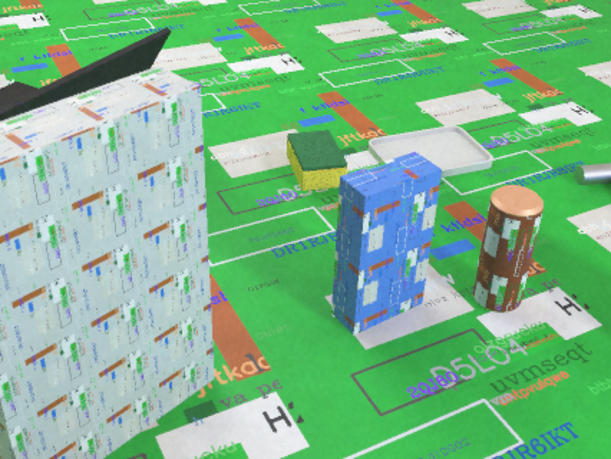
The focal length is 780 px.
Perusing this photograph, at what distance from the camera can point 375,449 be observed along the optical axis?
2.260ft

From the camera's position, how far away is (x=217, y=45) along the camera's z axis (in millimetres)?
1391

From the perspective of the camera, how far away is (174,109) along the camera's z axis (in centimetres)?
56.1

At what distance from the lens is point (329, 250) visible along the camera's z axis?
3.003ft

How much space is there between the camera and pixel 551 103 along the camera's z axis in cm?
124.5

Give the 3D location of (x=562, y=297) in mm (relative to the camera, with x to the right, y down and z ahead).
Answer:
(285, 75, 858)

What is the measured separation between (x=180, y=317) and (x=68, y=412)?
0.374 ft

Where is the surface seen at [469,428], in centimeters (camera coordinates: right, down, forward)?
(14.9, 17.9, 71.0)

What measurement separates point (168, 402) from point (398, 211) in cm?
27.2

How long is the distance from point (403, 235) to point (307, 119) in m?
0.46

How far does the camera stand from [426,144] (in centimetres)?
111.9

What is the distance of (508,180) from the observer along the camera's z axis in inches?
41.43

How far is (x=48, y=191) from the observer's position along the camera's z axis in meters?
0.51
